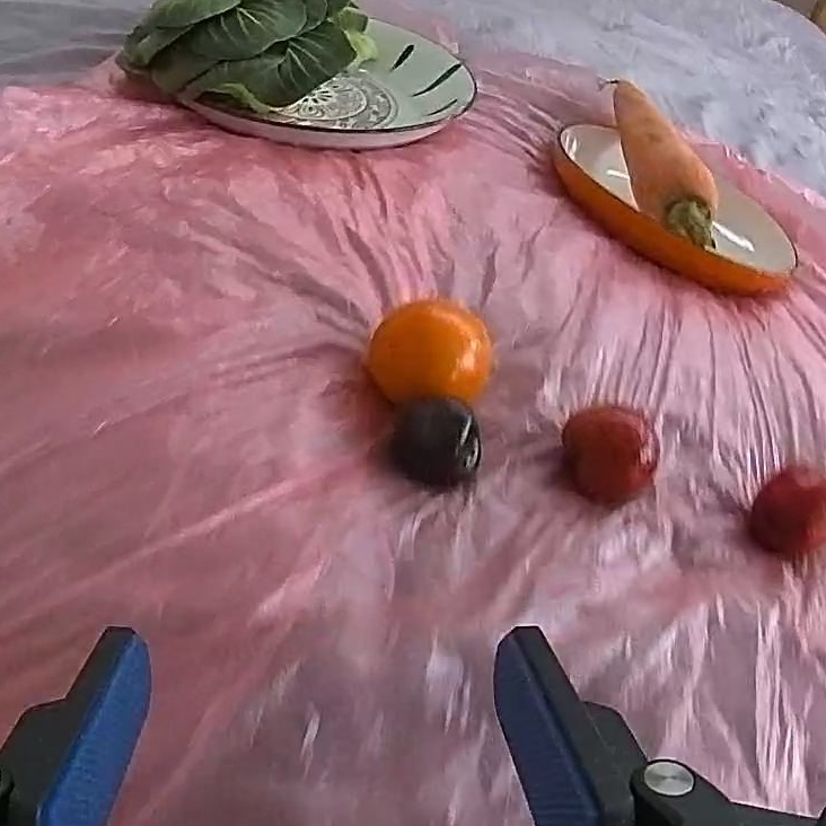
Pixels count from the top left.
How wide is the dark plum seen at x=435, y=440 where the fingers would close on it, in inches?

Somewhere near 1.1in.

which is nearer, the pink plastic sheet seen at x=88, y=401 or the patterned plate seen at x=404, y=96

The pink plastic sheet is the nearer one.

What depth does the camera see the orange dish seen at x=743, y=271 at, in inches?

It's about 12.2in away.

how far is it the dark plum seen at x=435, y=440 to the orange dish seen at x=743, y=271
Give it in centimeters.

Somewhere around 24.4cm.

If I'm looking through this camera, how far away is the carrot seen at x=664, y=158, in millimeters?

About 327mm.

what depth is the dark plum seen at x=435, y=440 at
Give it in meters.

Approximately 0.196m.

